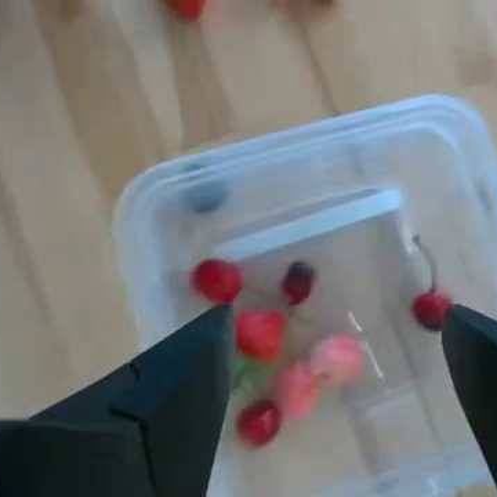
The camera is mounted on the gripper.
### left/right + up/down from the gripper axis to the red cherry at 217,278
left: 6.0 centimeters, down: 4.6 centimeters

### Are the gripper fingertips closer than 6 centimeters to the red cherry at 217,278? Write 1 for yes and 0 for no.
0

